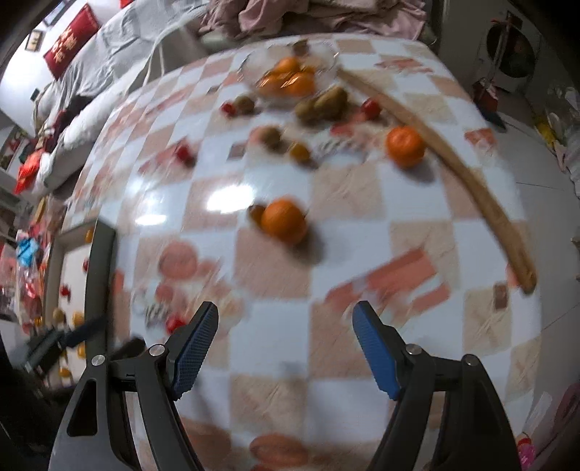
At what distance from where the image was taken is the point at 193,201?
22.2 centimetres

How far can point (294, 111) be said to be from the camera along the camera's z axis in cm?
20.8

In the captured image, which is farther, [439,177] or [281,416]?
[439,177]

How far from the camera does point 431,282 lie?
5.95 inches

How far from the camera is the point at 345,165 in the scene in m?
0.197

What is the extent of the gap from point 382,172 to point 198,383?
0.259 meters

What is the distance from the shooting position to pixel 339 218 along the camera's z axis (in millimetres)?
183

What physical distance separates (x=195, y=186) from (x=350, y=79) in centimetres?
24.1

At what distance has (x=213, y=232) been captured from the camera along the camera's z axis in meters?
0.205

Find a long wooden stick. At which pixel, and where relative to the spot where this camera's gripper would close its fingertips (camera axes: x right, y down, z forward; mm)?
(454, 162), offset (167, -121, 32)

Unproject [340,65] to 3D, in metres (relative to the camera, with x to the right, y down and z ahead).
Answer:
(0.085, -0.278, 0.249)

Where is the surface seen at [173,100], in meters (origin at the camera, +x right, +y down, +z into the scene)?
(-0.208, -0.275, 0.312)

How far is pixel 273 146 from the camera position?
220 millimetres

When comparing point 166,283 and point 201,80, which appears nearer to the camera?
point 166,283

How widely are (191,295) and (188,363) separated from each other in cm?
12.6

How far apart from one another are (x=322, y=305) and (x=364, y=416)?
4.00 inches

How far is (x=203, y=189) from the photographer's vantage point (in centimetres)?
22.3

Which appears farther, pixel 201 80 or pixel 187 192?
pixel 201 80
